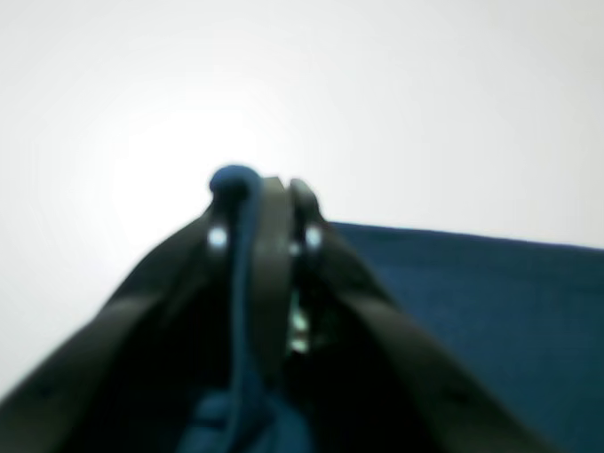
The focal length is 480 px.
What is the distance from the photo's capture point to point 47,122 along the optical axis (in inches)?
4.96

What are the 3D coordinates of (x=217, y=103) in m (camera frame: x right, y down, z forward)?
(-0.024, -0.034, 0.134)

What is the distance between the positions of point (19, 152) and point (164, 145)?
0.039 meters

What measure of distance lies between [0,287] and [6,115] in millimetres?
48

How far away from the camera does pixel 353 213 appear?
0.130 metres

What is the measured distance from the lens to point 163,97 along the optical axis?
0.133 metres

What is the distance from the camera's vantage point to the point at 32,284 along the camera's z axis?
0.369 feet

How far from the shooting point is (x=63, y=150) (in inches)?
4.89

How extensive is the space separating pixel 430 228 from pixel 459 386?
0.069 m

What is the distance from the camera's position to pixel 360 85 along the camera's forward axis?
0.142 m

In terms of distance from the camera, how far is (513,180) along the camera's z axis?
13.8 cm

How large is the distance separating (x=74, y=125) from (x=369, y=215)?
83mm

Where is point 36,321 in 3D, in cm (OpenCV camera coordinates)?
(-6.4, 2.3, 11.0)

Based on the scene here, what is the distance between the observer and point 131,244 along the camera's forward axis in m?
0.119

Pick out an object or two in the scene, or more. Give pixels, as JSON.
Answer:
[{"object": "T-shirt", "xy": [579, 361]}]
